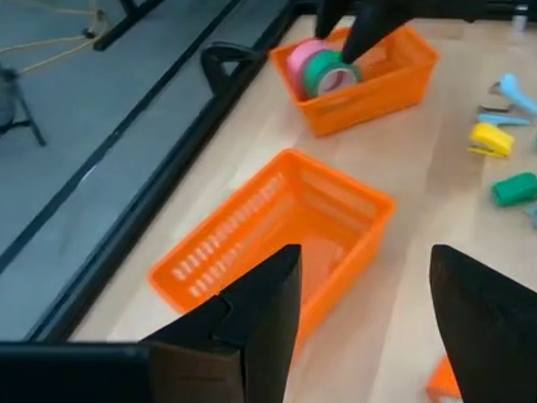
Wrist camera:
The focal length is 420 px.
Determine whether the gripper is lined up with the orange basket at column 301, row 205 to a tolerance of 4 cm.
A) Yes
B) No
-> B
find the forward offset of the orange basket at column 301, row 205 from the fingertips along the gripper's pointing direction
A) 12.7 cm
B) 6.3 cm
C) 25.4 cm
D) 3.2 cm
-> C
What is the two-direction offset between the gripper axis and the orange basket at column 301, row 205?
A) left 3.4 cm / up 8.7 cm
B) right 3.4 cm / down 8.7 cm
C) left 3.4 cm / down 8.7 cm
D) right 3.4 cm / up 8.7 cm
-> C
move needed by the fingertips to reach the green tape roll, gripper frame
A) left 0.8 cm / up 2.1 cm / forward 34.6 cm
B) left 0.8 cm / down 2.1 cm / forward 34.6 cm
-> A
